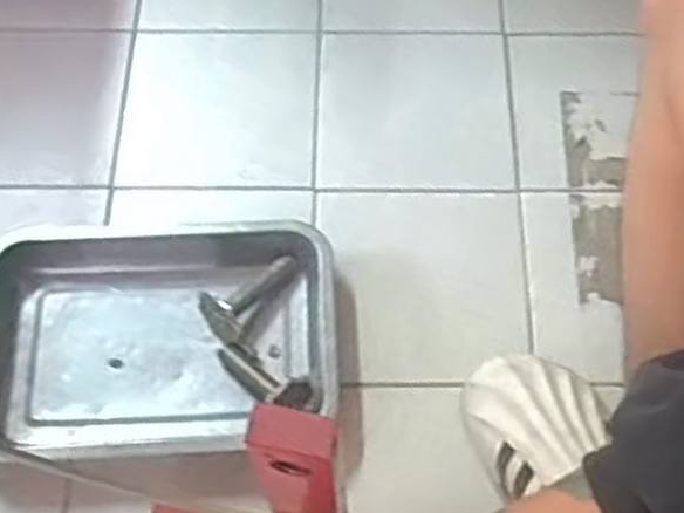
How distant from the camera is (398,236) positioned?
92.0 cm

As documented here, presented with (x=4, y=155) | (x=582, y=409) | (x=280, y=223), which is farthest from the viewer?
(x=4, y=155)

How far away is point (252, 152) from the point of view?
101.0 centimetres

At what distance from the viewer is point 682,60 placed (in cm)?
43.9

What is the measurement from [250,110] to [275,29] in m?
0.11

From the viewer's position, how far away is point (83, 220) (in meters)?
0.95

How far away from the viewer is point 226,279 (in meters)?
0.93

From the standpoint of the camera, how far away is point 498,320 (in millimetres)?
894

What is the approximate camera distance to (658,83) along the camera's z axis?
18.32 inches

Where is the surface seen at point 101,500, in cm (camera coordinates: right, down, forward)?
(-20.3, 20.6, 79.0)

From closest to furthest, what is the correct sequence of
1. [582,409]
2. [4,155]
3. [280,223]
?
[582,409], [280,223], [4,155]

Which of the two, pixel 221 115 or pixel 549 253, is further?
pixel 221 115

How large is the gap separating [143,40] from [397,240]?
1.309 ft

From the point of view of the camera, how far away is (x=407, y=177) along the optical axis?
1.03 meters

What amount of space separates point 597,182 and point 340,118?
11.53 inches

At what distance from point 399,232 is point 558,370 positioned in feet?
0.72

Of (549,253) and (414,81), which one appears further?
(414,81)

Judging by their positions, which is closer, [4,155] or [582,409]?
[582,409]

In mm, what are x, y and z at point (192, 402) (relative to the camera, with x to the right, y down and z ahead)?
(-135, 132, 847)

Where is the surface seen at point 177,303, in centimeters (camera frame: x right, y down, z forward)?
(-15.7, 4.5, 89.3)

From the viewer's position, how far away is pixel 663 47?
1.482ft

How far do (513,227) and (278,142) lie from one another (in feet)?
0.92

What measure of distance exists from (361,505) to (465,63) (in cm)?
51.9
